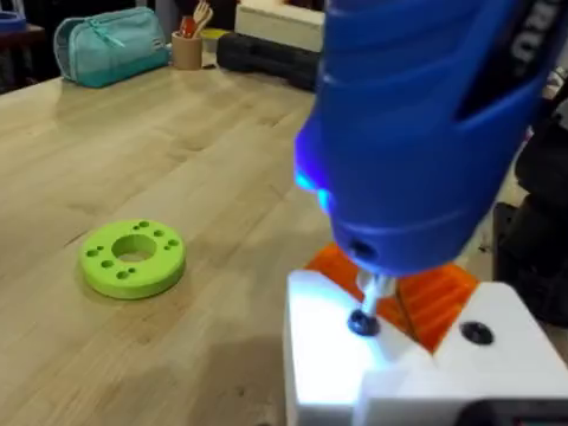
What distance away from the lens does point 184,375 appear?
0.971ft

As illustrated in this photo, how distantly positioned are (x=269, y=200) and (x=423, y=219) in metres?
0.410

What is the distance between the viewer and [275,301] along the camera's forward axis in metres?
0.369

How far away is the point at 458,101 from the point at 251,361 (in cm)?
27.9

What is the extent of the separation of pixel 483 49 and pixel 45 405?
303mm

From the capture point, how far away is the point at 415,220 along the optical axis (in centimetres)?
8.9

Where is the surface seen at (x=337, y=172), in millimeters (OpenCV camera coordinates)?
(11, -8, 88)

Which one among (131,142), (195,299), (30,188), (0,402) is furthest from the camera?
(131,142)

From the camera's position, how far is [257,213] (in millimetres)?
470

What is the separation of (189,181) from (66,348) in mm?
246

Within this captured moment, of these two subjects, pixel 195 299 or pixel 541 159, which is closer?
pixel 195 299

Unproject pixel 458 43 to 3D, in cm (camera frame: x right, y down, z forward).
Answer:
(2.7, -2.7, 6.9)

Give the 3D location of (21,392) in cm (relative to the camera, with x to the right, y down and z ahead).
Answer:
(-16.7, 11.4, 26.7)

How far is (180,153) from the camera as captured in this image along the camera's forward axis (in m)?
0.552

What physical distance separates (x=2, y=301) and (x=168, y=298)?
123 millimetres

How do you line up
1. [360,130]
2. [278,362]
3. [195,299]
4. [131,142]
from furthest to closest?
[131,142], [195,299], [278,362], [360,130]

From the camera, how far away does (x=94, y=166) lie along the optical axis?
494mm

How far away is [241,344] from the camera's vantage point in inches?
12.83

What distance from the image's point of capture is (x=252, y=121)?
667 millimetres

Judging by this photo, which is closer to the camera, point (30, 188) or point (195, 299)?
point (195, 299)

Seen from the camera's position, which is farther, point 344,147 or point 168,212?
point 168,212

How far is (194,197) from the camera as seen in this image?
1.560 feet
